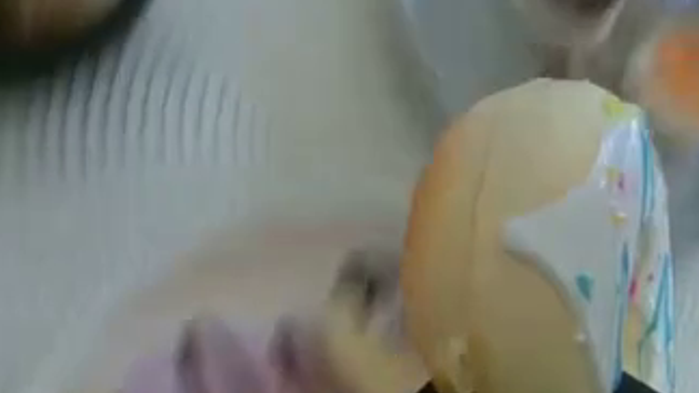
In the real scene, pixel 87,7 and pixel 126,337 are separated by 8.7 centimetres, point to point.
From the lens, pixel 126,337 is about 20.1 centimetres away.
In this photo, of pixel 637,150 and pixel 87,7, the one closer to the camera is pixel 637,150.
As the crow flies, pixel 93,353 to pixel 514,167 is 15.5 centimetres.
In camera coordinates, pixel 514,167 has a depth of 8.3 centimetres.
